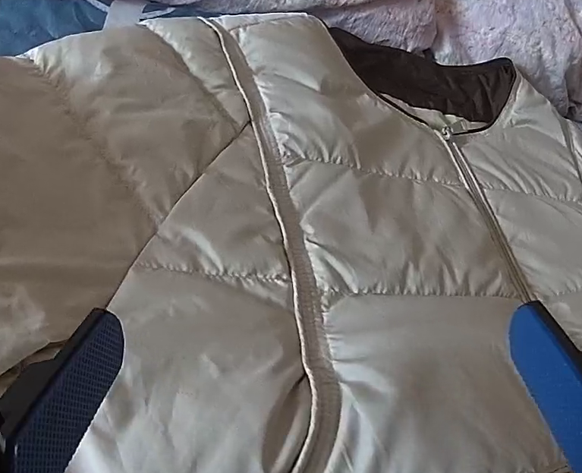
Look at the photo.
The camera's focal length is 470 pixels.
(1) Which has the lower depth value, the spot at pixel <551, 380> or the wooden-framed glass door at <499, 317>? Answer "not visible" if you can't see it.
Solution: not visible
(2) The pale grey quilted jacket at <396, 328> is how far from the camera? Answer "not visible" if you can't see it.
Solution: Somewhere near 0.184 m.
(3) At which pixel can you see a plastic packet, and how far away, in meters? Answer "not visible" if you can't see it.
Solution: not visible
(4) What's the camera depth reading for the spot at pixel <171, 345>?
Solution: Its depth is about 0.161 m.
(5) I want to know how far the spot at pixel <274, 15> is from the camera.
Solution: I'd estimate 0.318 m.
